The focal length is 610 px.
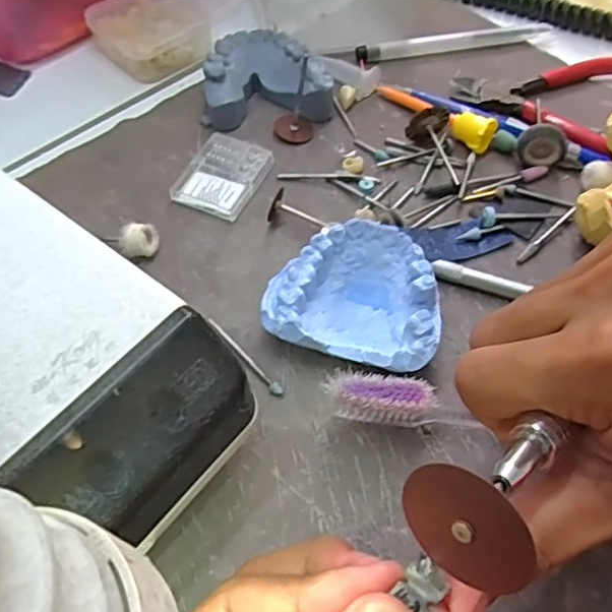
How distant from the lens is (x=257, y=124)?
32.5 centimetres

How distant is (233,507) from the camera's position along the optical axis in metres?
0.219

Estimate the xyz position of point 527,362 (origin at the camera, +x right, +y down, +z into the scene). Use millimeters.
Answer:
(57, 15, 153)

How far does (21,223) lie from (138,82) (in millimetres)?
176

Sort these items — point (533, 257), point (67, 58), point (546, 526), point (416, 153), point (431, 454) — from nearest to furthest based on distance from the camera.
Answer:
point (546, 526) < point (431, 454) < point (533, 257) < point (416, 153) < point (67, 58)

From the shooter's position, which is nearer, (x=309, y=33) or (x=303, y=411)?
(x=303, y=411)

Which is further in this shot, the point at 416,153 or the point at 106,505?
the point at 416,153

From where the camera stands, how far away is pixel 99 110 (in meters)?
0.336

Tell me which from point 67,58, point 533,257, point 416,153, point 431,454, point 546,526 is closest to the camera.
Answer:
point 546,526

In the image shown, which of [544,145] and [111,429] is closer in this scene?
[111,429]

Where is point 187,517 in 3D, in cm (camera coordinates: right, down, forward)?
(-4.1, 7.4, 21.7)

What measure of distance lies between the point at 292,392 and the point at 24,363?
0.330 ft

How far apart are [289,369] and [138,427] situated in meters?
0.085

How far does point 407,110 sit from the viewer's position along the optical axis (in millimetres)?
334

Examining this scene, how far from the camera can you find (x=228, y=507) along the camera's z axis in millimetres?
219

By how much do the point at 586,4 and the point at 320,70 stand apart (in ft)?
0.638

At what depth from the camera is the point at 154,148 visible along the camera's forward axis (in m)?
0.319

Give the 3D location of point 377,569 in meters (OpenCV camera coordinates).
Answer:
(0.017, 0.063, 0.143)

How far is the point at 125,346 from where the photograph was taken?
177 mm

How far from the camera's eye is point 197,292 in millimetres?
269

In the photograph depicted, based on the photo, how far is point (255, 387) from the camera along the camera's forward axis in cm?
24.3

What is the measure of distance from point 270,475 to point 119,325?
8.2cm

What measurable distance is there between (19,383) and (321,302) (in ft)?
0.384
